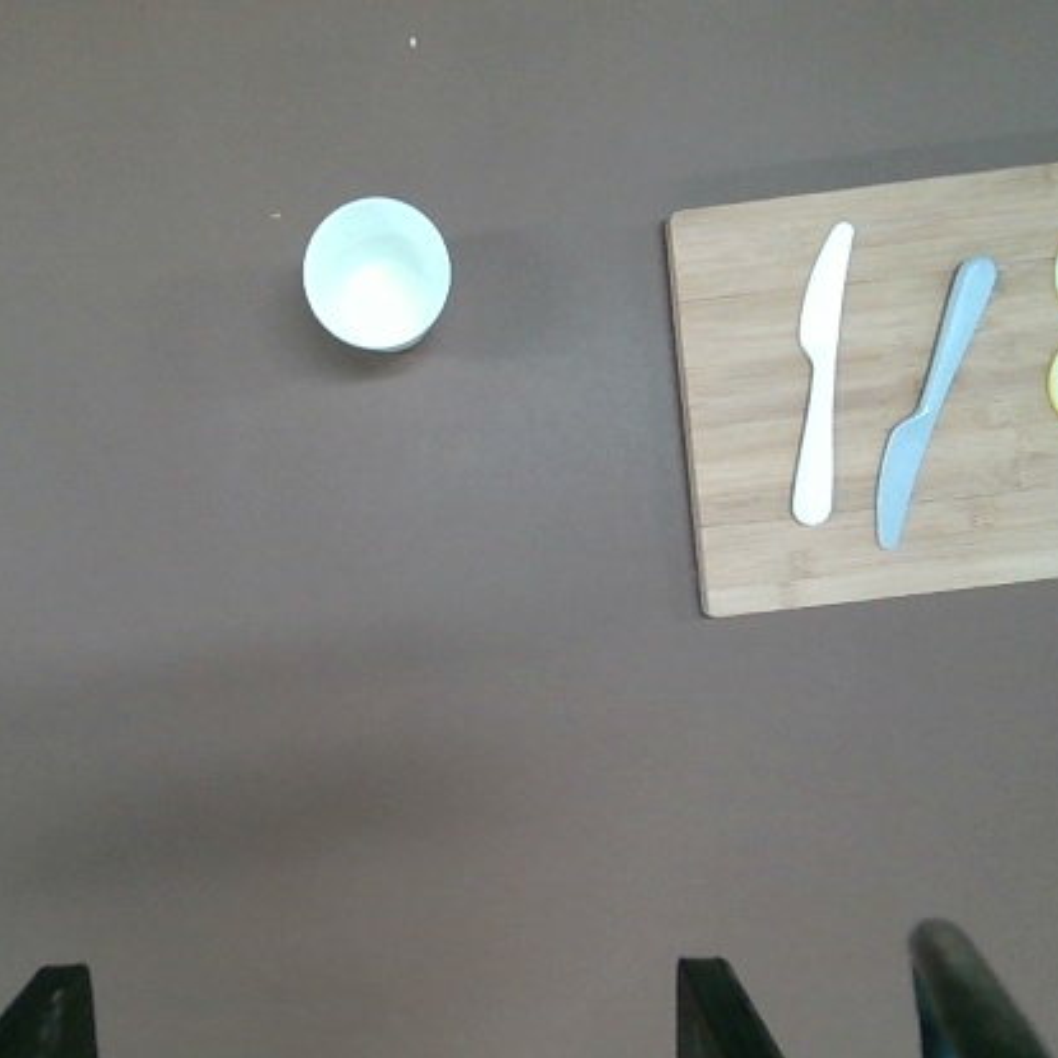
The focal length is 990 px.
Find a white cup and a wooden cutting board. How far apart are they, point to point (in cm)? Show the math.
White cup: pixel (378, 261), depth: about 57.0 cm
Wooden cutting board: pixel (1023, 498), depth: about 58.2 cm
Offset in the image plane: about 40.6 cm
Depth offset = 58.2 - 57.0 = 1.2 cm
Straight-line distance = sqrt(offset in the image plane^2 + depth offset^2) = sqrt(40.6^2 + 1.2^2) = 40.6 cm
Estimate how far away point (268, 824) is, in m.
0.62
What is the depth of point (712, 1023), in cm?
12.7
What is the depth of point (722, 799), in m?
0.62
